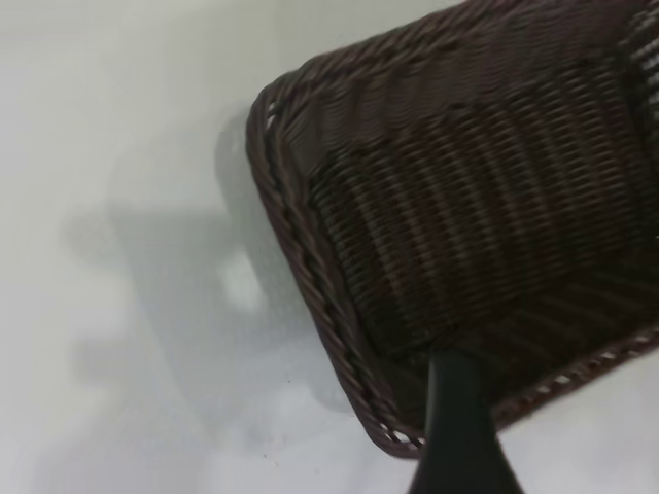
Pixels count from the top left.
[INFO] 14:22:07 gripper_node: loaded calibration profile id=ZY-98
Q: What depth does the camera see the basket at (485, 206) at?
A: Approx. 404 millimetres.
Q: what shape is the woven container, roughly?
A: rectangular with rounded corners
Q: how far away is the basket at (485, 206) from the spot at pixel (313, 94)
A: Approx. 162 millimetres.
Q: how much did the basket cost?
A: can't tell from a photo
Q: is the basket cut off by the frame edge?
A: yes, on the right side
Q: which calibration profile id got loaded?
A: The loaded calibration profile id is ZY-98.
